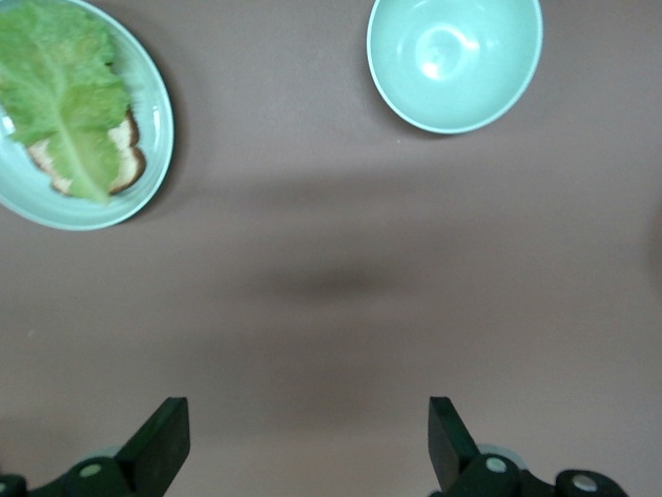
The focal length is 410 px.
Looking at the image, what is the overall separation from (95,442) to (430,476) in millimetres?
407

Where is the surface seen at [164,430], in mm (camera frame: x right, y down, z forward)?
(-53, 58, 129)

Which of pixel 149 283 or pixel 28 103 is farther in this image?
pixel 149 283

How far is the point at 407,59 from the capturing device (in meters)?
0.351

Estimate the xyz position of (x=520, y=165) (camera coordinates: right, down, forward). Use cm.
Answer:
(18.1, -7.9, 38.6)

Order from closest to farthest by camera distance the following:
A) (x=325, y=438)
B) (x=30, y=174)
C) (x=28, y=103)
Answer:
(x=28, y=103) → (x=30, y=174) → (x=325, y=438)

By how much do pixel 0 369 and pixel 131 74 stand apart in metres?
0.366

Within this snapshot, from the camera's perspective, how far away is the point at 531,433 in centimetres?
46.9

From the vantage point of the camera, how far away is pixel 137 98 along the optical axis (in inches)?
14.64

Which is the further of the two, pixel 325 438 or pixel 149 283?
pixel 325 438

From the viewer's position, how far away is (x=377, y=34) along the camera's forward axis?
332mm

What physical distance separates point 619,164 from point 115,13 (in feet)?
1.588

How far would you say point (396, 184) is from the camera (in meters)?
0.394

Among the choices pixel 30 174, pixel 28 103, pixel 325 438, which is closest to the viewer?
pixel 28 103

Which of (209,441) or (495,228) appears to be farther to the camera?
(209,441)

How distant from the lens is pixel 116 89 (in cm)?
35.8

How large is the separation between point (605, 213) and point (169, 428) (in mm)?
428

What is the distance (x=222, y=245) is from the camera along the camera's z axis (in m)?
0.415

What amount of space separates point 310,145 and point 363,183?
0.202ft

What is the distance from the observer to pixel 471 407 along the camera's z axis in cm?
46.0

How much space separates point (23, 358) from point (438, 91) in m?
0.521

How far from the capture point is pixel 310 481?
49.4 centimetres

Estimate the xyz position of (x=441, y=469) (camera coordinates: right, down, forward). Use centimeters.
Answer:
(3.6, 7.1, 12.9)
